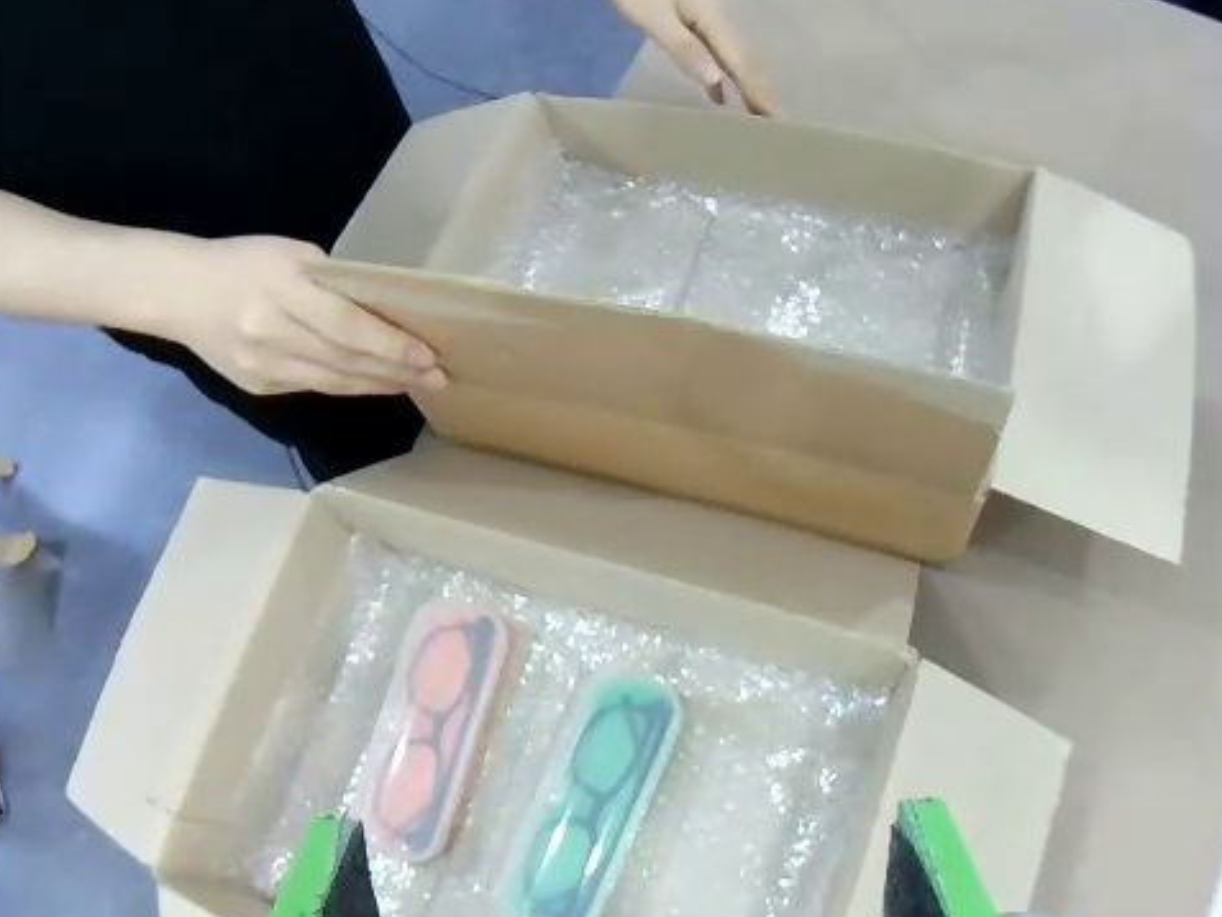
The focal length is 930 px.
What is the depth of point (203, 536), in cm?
56.5
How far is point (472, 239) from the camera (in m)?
0.62
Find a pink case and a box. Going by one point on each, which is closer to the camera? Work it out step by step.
Pink case: at (454, 649), depth ≈ 52.8 cm
Box: at (864, 452), depth ≈ 43.1 cm
Comparison: 43.1 < 52.8
Answer: box
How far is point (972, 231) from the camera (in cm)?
57.3
